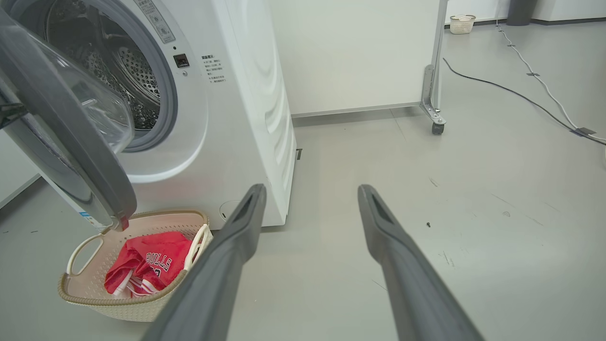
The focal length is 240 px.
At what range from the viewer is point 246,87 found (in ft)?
1.469

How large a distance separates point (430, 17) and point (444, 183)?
2.007ft

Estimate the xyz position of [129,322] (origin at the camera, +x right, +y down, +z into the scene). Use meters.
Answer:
(-0.394, 0.341, 0.486)

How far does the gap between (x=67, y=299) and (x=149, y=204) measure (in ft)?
0.799

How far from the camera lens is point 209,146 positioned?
0.487 m

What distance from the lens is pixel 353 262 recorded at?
1.744ft

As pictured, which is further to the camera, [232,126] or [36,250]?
[36,250]

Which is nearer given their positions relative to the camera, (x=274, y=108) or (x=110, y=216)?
(x=110, y=216)

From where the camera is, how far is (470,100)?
111.0 centimetres

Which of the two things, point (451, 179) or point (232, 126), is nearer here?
point (232, 126)

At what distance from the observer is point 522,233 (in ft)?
1.708

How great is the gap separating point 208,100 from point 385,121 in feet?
2.786

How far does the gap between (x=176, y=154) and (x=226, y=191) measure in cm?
13.3

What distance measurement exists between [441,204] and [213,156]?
1.949 feet

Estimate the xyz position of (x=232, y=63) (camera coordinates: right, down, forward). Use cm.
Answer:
(-11.8, -17.6, 40.2)

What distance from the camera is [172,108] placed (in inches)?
18.25

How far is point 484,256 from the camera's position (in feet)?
1.622

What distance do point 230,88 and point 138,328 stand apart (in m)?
0.538

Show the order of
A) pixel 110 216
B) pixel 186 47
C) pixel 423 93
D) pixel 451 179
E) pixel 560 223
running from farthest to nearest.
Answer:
pixel 423 93
pixel 451 179
pixel 560 223
pixel 186 47
pixel 110 216

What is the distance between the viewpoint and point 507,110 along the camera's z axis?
0.968m

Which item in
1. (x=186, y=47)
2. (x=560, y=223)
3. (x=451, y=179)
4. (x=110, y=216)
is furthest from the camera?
(x=451, y=179)

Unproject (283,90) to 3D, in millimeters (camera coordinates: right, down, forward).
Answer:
(-71, -283, 858)

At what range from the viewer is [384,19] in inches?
34.42
